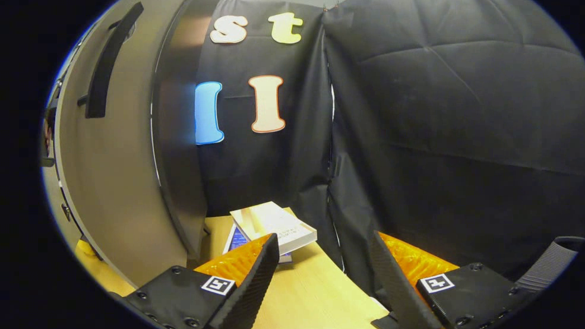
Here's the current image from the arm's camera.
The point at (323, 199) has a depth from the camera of 36 in.
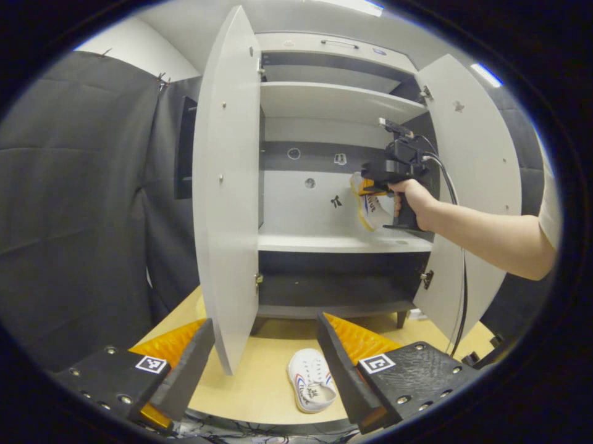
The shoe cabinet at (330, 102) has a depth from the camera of 19 in.
